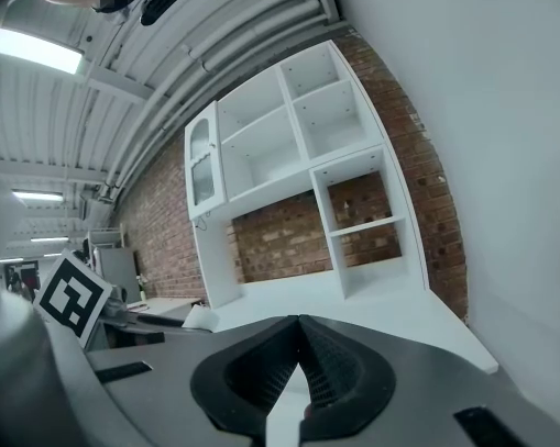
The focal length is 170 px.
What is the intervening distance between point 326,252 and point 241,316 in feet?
1.67

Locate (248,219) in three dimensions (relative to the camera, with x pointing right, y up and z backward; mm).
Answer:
(-205, 29, -1066)

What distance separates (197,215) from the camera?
0.83 meters

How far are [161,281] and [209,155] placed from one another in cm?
162.7

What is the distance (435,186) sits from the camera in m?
0.58

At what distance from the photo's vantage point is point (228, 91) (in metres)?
1.24

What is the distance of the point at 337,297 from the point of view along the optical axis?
1.855 ft

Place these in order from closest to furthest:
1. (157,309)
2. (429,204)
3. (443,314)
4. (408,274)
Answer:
(443,314) → (408,274) → (429,204) → (157,309)

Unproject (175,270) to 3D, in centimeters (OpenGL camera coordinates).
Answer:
(-102.4, -44.1, -147.5)

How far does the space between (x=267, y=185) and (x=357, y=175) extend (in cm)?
39.2

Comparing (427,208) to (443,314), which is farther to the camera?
(427,208)

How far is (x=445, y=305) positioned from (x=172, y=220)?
1914mm

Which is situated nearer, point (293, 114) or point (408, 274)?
point (408, 274)

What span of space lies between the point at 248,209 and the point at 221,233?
0.24 meters

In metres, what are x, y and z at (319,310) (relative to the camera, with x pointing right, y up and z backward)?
(0.126, -0.290, -0.498)

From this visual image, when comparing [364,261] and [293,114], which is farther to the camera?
[364,261]

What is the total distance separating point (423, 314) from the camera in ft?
0.87

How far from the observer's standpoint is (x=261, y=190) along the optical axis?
0.70 metres

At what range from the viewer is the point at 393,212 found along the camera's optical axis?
0.58 metres

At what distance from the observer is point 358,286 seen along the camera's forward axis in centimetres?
59.5

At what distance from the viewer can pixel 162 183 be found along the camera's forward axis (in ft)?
5.38

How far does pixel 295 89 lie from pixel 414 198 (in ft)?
2.77

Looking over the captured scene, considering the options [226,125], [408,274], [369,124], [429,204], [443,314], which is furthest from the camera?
[226,125]
